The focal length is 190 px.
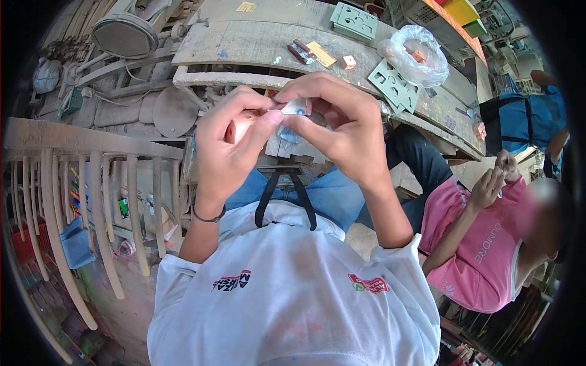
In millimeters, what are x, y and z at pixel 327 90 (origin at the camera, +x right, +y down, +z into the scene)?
(29, -74, 127)

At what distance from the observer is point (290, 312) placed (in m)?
0.163

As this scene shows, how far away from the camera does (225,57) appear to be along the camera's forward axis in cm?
41.2

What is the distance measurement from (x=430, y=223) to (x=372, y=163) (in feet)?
1.885

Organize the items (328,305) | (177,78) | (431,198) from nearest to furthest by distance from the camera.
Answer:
(328,305) < (177,78) < (431,198)

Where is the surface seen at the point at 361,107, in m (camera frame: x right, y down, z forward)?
(0.055, -0.062, 0.128)

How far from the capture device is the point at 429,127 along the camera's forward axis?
1.643 feet

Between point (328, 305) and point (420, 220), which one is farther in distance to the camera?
point (420, 220)

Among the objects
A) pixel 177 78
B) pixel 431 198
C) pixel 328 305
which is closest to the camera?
pixel 328 305

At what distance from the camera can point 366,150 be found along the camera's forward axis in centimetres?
14.8

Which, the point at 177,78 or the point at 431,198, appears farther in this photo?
the point at 431,198

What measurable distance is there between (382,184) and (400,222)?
11.1 cm

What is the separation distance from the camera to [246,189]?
0.486 metres

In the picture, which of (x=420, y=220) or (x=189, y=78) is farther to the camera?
(x=420, y=220)

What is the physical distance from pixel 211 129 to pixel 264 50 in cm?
43.7

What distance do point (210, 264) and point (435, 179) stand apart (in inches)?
30.89

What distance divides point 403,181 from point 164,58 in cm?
155.5

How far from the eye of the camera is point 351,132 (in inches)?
5.72

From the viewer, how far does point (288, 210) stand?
0.448 metres

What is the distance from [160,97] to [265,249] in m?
1.105

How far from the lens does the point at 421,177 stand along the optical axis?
628 mm

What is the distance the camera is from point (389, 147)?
2.495 ft

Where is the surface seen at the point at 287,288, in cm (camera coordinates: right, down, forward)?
(-0.2, 11.7, 19.6)
